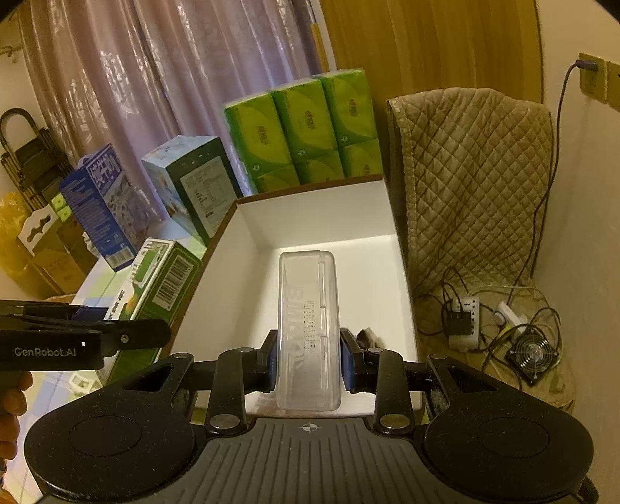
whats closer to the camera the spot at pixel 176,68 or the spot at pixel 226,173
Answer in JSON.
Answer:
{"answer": "spot at pixel 226,173"}
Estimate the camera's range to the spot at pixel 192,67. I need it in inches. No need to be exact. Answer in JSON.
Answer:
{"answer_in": 44}
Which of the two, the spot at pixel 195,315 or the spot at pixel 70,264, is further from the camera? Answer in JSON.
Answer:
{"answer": "spot at pixel 70,264"}
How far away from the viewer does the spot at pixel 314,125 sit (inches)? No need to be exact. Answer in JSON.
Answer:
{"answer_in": 17}
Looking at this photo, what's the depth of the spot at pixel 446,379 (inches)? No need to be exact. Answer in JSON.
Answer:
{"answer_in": 3}
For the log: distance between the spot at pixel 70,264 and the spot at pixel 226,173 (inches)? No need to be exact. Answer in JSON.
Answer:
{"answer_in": 43}
